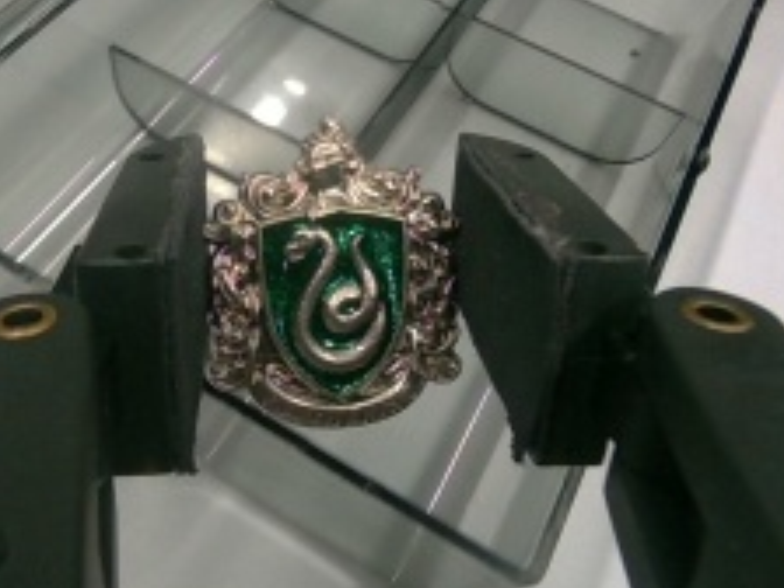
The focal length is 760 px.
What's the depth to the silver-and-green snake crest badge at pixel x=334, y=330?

The camera is 94mm from the silver-and-green snake crest badge at pixel x=334, y=330.

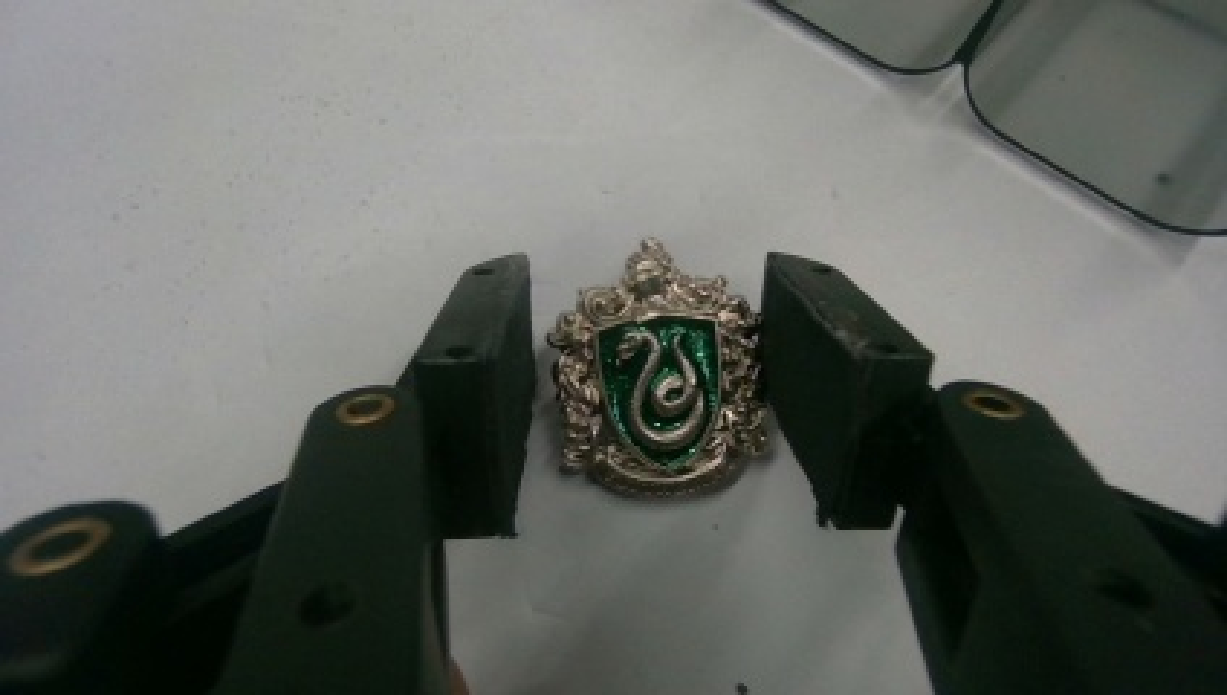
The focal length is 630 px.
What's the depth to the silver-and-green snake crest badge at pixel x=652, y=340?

The camera is 91mm from the silver-and-green snake crest badge at pixel x=652, y=340.

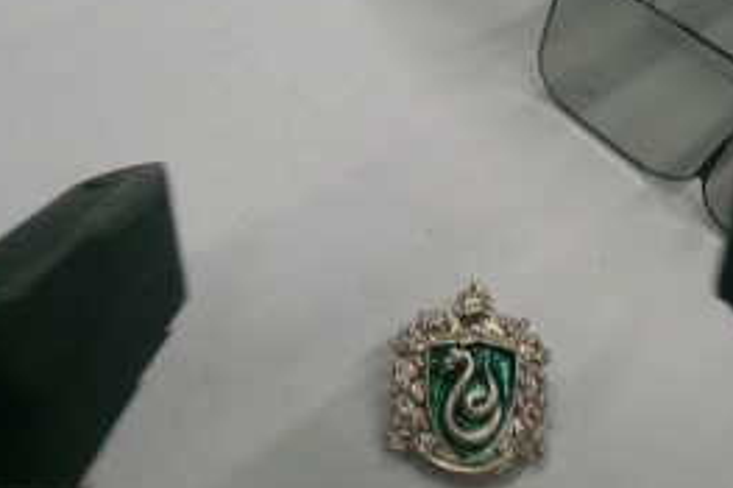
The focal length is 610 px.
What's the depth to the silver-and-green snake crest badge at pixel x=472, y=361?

The camera is 127mm from the silver-and-green snake crest badge at pixel x=472, y=361.

